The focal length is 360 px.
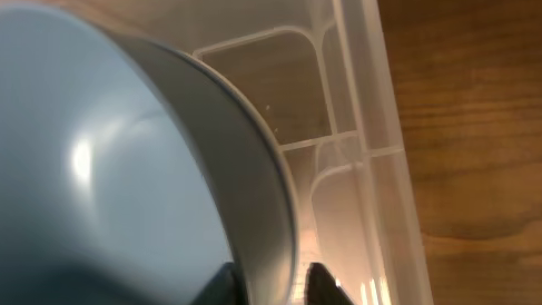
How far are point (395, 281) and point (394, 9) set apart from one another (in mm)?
156

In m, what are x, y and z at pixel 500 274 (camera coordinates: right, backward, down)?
(0.128, -0.199, 0.068)

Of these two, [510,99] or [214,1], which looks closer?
[510,99]

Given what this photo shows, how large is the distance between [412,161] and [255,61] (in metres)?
0.109

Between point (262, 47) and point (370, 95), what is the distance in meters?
0.070

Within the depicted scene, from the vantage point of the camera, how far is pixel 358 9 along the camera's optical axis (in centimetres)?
20.5

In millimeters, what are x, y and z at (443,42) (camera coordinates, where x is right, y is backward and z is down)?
(94, -198, -60)

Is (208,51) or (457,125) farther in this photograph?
(208,51)

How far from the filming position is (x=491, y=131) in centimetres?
19.5

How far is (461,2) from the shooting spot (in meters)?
0.194

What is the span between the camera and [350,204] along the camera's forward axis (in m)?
0.214

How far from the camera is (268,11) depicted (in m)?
0.216

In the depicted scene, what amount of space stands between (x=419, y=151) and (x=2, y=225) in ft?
0.657

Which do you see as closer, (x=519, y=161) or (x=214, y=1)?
(x=519, y=161)

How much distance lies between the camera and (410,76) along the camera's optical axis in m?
0.202

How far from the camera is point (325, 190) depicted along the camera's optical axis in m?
0.216

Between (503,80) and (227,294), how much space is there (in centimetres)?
18.8

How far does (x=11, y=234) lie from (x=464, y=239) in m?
0.220

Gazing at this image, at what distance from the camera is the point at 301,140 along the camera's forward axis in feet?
0.711

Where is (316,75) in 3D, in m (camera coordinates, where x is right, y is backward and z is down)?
(0.027, -0.213, -0.045)

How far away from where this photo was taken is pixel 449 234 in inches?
8.01
